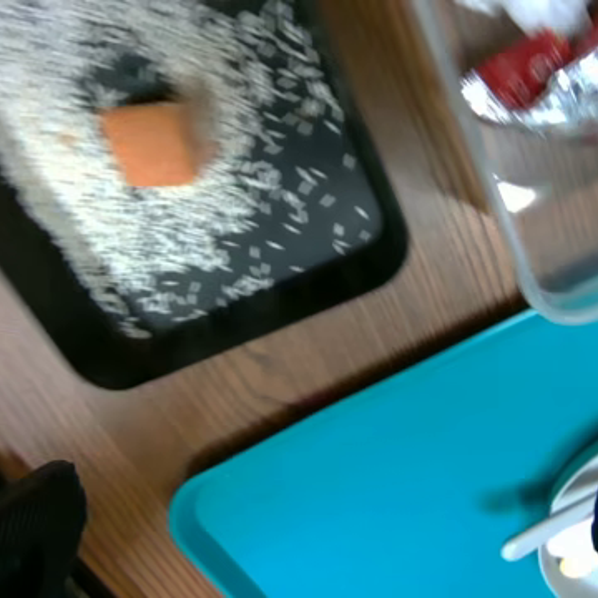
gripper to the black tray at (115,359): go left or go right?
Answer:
left
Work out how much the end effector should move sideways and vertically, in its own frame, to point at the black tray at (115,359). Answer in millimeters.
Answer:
left: 124 mm and down: 89 mm
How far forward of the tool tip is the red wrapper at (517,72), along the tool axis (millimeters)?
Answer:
172 mm
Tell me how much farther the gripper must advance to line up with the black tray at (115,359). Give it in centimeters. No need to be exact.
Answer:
18 cm
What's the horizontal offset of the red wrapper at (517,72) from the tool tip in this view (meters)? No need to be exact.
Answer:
right: 0.07 m
